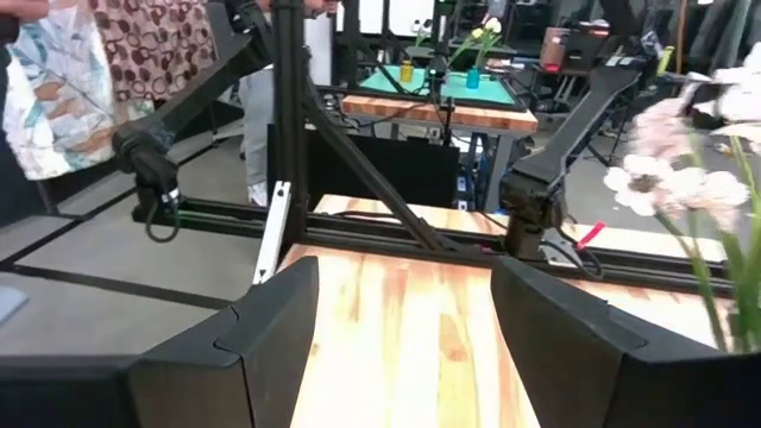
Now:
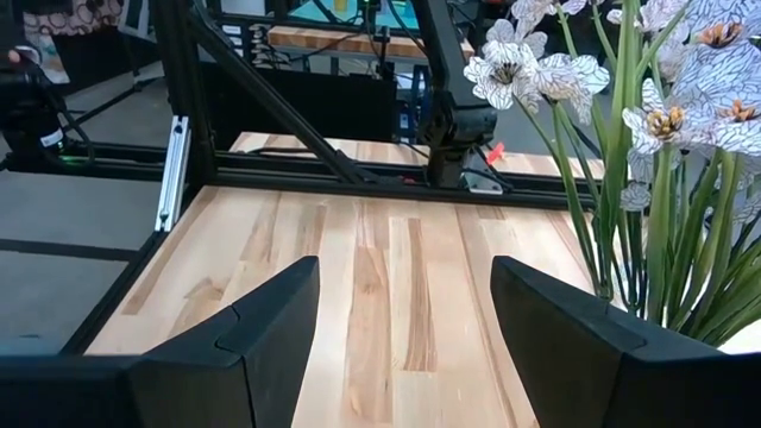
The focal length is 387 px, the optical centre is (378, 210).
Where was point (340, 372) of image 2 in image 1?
out of view
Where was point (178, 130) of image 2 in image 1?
[280, 193]
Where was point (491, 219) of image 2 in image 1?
hidden
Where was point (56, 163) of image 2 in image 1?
[170, 216]
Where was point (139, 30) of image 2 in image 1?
[223, 96]
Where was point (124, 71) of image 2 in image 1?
[204, 130]
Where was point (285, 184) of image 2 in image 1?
[369, 247]
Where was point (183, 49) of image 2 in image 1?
[295, 123]
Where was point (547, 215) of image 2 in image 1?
[630, 292]
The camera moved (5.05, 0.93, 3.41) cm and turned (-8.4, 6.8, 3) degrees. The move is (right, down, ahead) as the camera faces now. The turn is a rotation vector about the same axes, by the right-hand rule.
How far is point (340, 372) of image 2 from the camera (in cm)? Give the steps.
In image 1: out of view, so can't triangulate
Depth ≈ 34.5 cm
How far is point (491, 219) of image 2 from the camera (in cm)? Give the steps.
In image 1: hidden, so can't triangulate
Depth ≈ 55.5 cm
